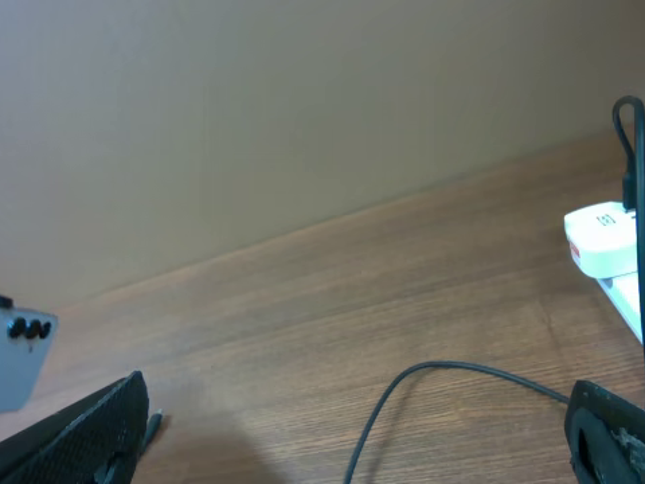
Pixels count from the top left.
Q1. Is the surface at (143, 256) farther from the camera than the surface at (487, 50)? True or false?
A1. True

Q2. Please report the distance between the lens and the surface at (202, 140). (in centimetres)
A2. 60.5 centimetres

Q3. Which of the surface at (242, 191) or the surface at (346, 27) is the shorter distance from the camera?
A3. The surface at (346, 27)

